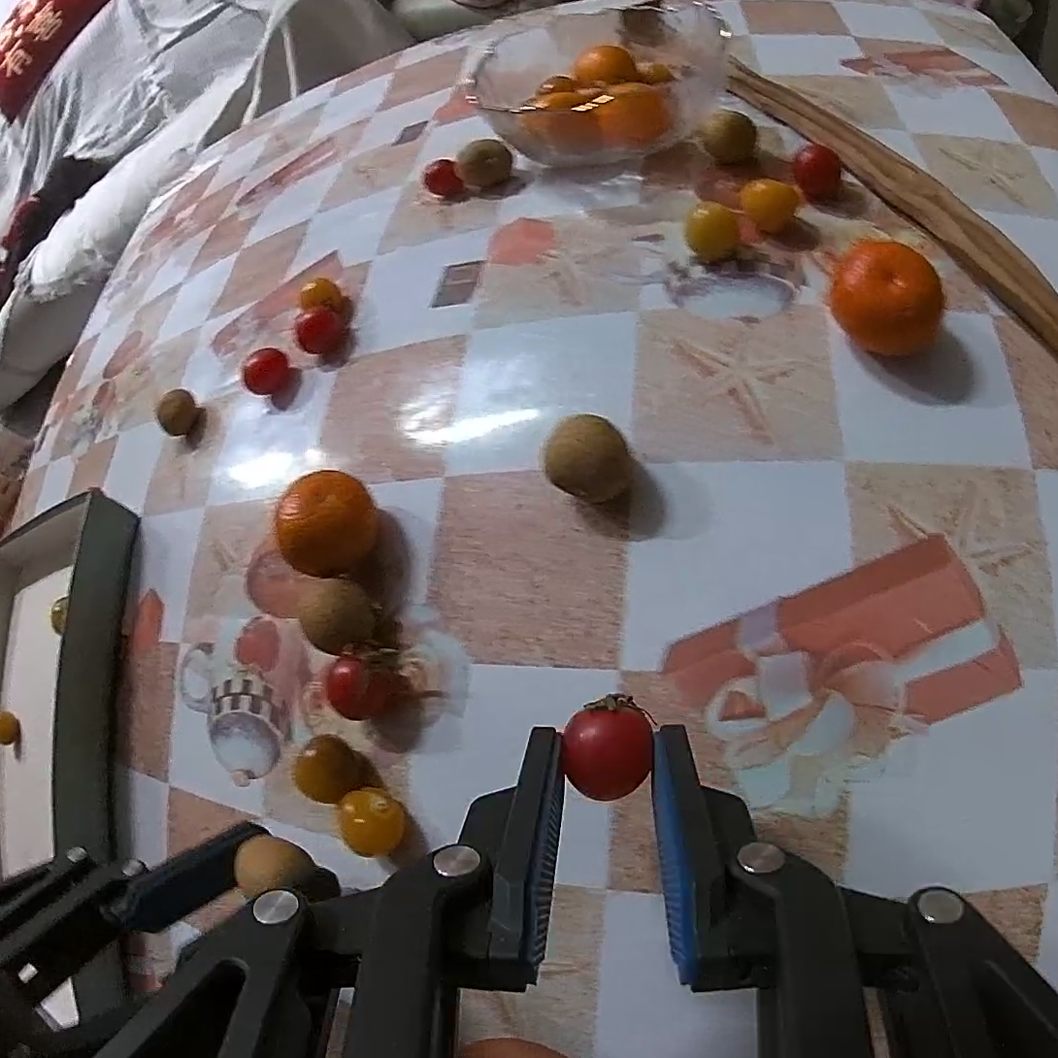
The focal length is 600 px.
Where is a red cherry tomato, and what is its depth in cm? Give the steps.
Position in the image: (605, 755)
Edges: (607, 696), (607, 800)
Apparent size = 800 − 696 = 104 px
Actual size ≈ 2.1 cm
Depth = focal length × actual size / apparent size = 600 × 2.1 / 104 = 12.1 cm
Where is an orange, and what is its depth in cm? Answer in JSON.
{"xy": [885, 290], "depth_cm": 14.6}
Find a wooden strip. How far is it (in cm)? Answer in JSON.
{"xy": [879, 173], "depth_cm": 17.8}
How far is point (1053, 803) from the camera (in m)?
0.13
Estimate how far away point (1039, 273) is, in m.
0.15
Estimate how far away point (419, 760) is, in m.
0.18
